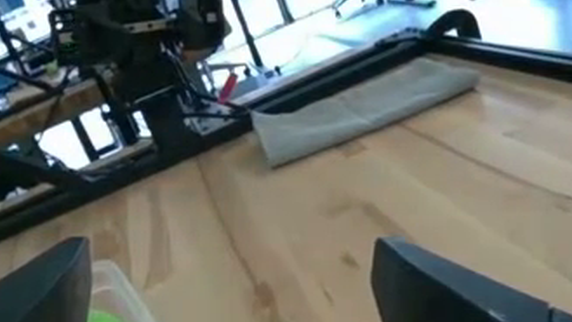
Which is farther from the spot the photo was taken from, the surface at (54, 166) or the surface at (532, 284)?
The surface at (54, 166).

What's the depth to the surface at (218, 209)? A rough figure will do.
58 centimeters.

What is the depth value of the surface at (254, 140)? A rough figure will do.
73 centimeters.

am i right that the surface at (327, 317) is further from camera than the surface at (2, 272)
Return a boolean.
False

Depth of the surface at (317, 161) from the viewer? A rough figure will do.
61 centimeters.

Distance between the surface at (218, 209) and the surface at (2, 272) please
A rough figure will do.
27 centimeters.

